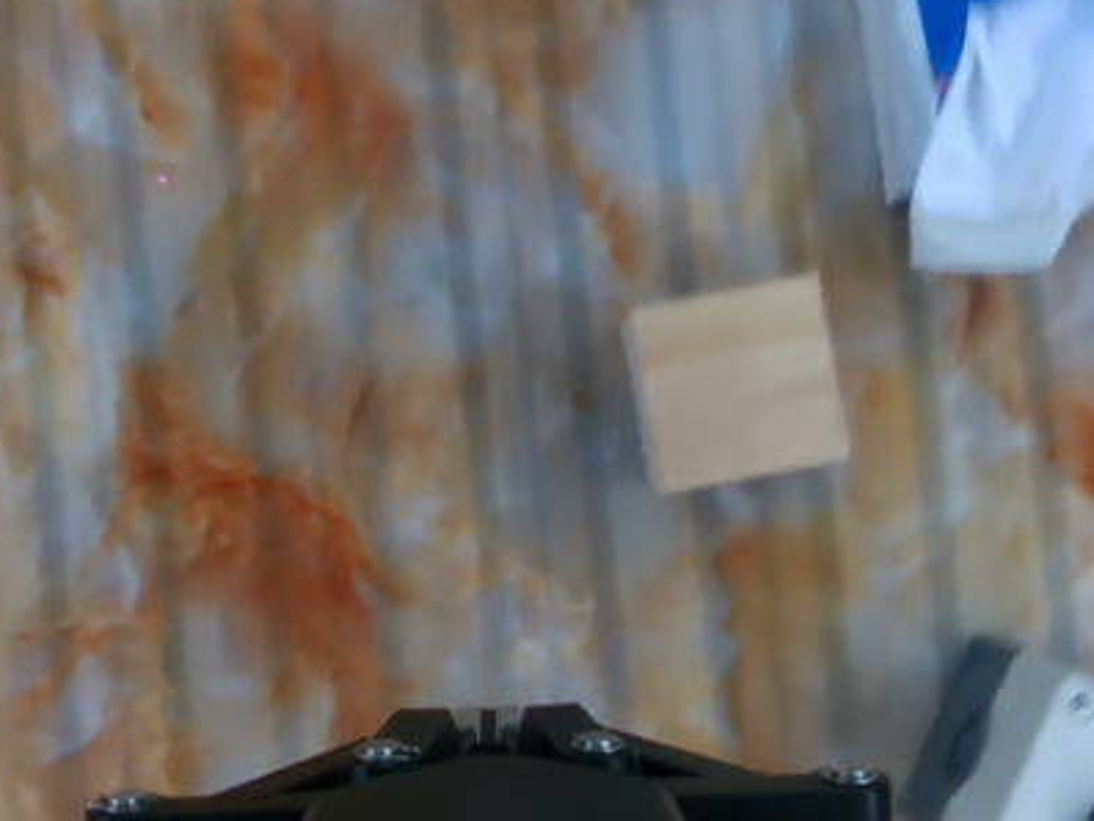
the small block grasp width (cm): 6
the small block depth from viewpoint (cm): 39
